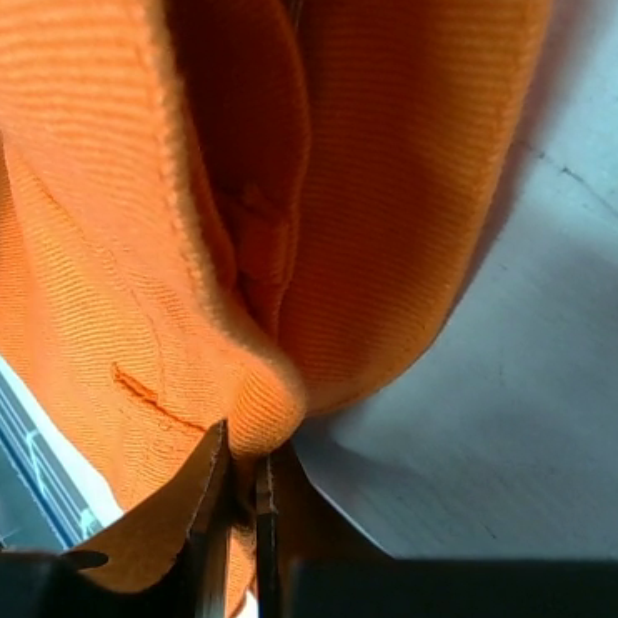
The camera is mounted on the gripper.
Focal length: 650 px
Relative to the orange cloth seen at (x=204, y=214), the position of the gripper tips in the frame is lower.
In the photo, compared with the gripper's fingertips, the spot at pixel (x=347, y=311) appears higher.
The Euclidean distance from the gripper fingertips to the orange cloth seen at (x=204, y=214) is 7 centimetres.
